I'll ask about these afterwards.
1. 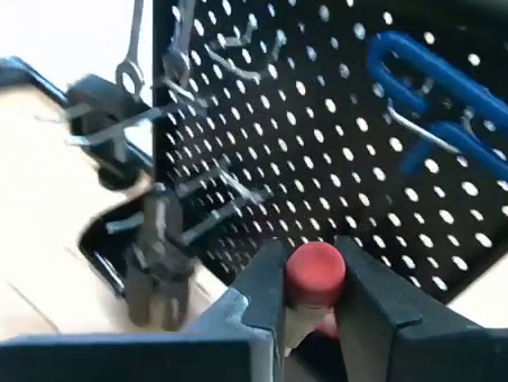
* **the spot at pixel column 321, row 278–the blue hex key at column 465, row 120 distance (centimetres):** 13.7
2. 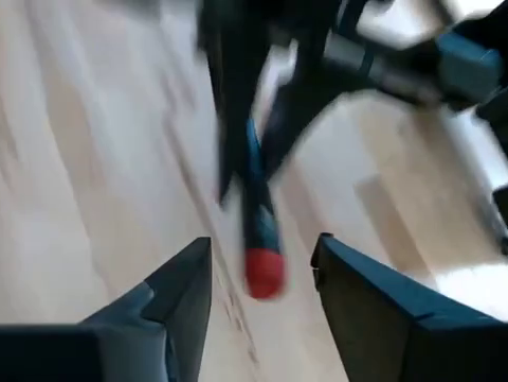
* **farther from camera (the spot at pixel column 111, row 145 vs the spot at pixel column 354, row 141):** spot at pixel column 354, row 141
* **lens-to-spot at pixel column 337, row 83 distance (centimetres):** 14.5
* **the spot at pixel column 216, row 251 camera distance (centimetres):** 29.4
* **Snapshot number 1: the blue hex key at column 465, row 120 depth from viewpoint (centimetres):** 17.1
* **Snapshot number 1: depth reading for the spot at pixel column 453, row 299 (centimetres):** 24.5
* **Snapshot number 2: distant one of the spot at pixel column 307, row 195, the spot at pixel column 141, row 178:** spot at pixel column 307, row 195
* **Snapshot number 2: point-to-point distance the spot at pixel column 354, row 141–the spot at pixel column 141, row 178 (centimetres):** 24.2
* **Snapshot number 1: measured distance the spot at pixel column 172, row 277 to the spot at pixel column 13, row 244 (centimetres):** 27.9
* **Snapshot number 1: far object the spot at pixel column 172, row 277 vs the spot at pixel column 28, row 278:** spot at pixel column 28, row 278
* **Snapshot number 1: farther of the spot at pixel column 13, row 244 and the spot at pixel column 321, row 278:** spot at pixel column 13, row 244
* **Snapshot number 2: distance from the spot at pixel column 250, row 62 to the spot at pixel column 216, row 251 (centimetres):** 19.1
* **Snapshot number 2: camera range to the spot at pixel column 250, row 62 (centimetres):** 13.6
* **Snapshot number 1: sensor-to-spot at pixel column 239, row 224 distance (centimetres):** 36.9
